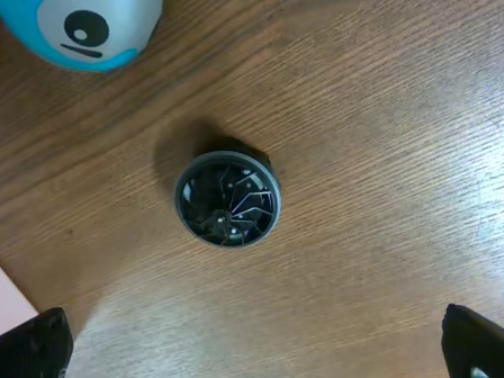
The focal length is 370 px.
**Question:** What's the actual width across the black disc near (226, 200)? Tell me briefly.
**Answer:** To fit around the black disc near (226, 200), the fingers should spread 0.052 m.

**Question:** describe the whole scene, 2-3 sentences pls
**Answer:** The view looks down at a brown wood-grain surface with a small round black object on it, whose glossy inside shows thin pale lines. A blue and white item with a black eye-like spot is cut off at the top left, and a pale flat edge shows at the left. Dark gripper tips poke in at the bottom left and bottom right corners.

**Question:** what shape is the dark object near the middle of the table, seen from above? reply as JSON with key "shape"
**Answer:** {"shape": "round"}

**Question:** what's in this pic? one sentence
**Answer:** A small round black object sits on a wood-grain surface, with part of a blue and white object with a cartoon-like face at the top left.

